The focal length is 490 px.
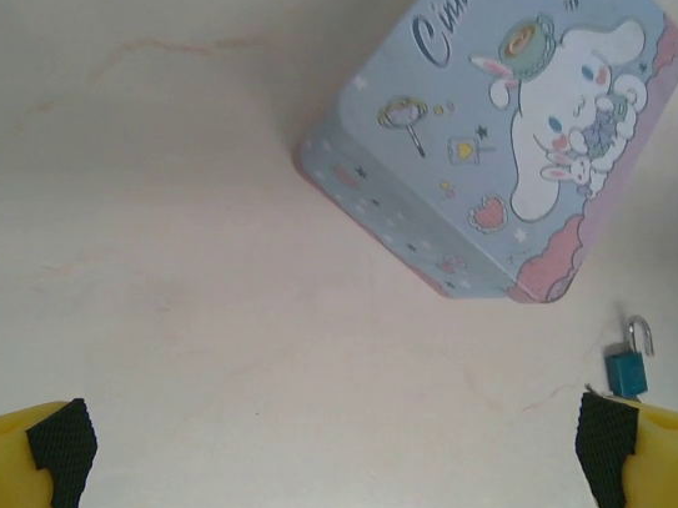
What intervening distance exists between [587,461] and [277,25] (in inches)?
9.66

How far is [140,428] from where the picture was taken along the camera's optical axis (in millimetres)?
220

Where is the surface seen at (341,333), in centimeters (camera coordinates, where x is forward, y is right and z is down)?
(25.6, 0.1, 4.1)

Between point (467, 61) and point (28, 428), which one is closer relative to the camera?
point (28, 428)

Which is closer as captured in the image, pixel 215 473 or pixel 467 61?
pixel 467 61

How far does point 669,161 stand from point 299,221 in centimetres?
27.8

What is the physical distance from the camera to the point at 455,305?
28.1 centimetres

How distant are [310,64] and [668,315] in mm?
288

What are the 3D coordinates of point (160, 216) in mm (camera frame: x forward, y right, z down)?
(231, -85, -18)

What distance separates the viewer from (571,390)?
303mm

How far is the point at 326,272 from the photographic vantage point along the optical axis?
257 mm

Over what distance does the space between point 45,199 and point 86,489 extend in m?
0.129

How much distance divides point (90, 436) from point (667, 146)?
398mm

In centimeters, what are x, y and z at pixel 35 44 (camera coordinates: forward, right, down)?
(21.9, -14.1, -9.7)

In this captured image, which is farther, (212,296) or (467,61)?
(212,296)

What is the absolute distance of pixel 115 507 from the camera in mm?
214

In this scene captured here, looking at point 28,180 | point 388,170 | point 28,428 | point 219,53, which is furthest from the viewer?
point 219,53

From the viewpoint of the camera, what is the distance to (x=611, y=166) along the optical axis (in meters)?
0.229

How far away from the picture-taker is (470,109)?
0.205m

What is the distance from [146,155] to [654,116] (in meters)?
0.249

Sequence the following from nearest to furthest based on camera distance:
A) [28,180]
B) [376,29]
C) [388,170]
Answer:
1. [388,170]
2. [28,180]
3. [376,29]

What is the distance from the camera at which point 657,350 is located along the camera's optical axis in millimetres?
329

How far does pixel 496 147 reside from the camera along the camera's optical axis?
0.208 m
